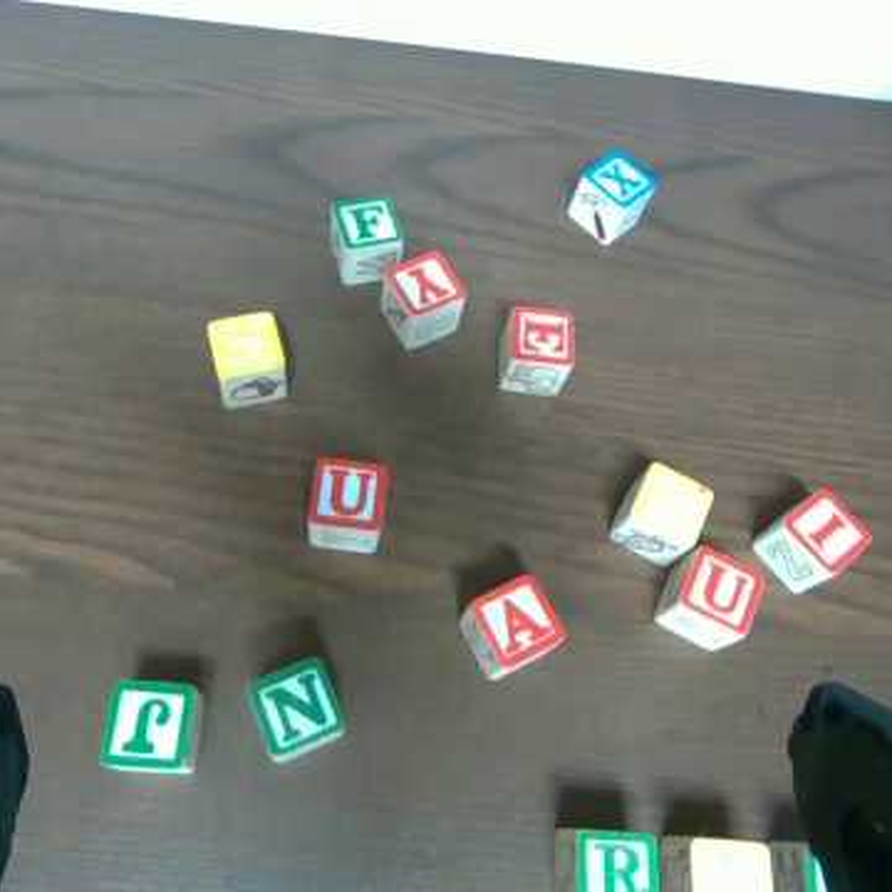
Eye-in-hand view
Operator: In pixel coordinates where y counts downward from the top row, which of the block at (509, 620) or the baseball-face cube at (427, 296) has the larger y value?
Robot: the block
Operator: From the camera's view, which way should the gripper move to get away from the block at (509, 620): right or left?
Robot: left
